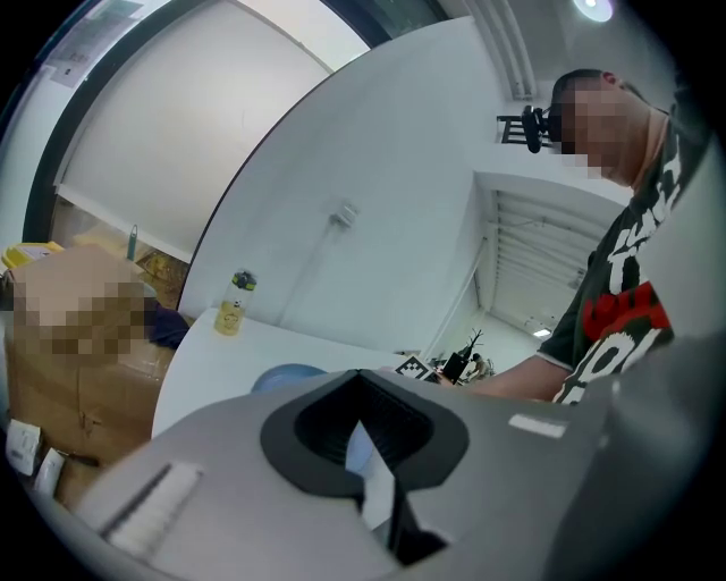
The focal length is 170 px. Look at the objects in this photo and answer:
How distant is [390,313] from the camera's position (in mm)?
1152

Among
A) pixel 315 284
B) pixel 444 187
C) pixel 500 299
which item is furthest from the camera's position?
pixel 500 299

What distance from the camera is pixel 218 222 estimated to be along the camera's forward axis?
382mm

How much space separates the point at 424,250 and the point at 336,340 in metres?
0.819

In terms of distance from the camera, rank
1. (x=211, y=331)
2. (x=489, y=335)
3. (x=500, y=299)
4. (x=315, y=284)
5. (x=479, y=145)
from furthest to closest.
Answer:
(x=489, y=335), (x=500, y=299), (x=479, y=145), (x=315, y=284), (x=211, y=331)

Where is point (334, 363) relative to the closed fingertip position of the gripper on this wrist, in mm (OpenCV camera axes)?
(-110, 220, 482)

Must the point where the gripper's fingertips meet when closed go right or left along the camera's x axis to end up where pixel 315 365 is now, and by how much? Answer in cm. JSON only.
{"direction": "left", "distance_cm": 15.7}

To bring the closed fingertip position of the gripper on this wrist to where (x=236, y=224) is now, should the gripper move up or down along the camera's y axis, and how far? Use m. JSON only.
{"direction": "up", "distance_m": 0.243}

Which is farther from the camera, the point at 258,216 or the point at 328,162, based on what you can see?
the point at 328,162

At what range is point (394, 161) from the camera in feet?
2.218

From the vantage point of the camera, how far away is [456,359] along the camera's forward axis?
3.300m

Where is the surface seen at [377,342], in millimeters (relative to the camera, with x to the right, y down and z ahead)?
(108, 378, 1184)

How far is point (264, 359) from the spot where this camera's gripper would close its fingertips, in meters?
0.422

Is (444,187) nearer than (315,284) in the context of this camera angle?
No

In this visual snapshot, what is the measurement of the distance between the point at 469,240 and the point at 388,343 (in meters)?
1.395

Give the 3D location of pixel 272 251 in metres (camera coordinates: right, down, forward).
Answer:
(-0.297, -0.126, 0.527)

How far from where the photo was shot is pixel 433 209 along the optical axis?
3.319 feet

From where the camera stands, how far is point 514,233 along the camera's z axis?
184.0cm

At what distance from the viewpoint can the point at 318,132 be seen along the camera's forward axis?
0.443 metres

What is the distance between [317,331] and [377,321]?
1.408 ft

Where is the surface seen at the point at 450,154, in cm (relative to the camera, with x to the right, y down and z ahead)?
(60.6, -91.7, 91.4)

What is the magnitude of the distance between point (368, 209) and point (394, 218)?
18.1 centimetres

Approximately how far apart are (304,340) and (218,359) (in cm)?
34.1

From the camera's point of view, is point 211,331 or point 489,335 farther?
point 489,335

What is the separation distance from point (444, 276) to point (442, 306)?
500 millimetres

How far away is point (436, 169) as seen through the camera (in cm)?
87.7

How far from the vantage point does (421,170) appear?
0.805 metres
